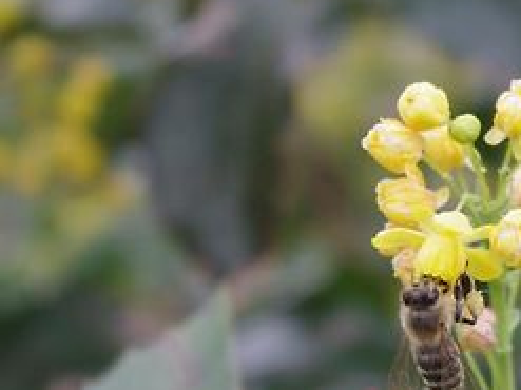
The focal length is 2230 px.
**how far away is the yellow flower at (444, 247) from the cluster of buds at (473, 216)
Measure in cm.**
1.0 centimetres.

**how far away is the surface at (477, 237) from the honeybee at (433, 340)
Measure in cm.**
2.3 centimetres.

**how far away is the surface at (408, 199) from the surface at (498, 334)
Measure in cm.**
2.0 centimetres.

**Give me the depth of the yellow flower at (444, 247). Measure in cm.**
22.3 centimetres.

